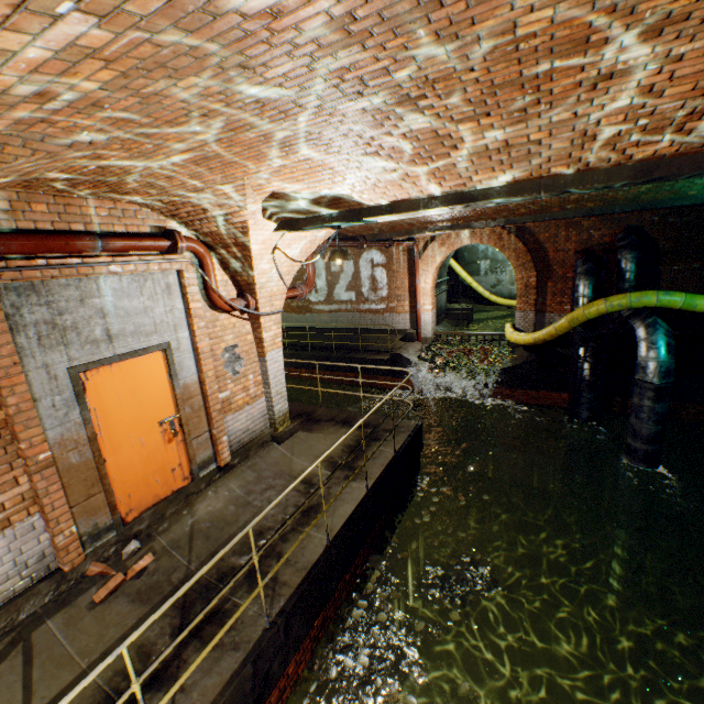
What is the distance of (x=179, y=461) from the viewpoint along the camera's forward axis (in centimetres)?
525

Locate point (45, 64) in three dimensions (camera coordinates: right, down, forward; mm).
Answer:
(-1224, -1149, 1406)

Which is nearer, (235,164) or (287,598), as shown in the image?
(235,164)

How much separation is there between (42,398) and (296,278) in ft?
46.6

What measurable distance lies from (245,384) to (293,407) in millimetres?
3451

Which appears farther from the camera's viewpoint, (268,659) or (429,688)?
(429,688)

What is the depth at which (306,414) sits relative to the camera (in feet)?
30.3

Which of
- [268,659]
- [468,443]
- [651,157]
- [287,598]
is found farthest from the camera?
[468,443]

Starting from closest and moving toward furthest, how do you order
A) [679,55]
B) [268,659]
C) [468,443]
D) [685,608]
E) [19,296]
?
[679,55]
[19,296]
[268,659]
[685,608]
[468,443]

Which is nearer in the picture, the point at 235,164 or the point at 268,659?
the point at 235,164

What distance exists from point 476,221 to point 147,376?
7.65m

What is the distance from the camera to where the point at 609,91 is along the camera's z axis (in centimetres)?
225

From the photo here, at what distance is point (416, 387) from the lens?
13.3m

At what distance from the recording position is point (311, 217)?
4.89m

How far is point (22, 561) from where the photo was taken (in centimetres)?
374

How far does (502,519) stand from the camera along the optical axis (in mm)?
11656

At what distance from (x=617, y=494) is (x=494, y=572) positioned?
4762mm

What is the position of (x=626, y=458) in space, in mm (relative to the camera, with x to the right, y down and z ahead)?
(6347, 2455, 8141)

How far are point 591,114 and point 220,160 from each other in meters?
2.95

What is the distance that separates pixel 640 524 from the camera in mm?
8195

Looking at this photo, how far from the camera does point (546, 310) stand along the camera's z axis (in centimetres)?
1258

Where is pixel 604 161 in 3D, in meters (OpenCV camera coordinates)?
(2.27, -1.71, 3.16)

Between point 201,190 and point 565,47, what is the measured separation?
3588 mm
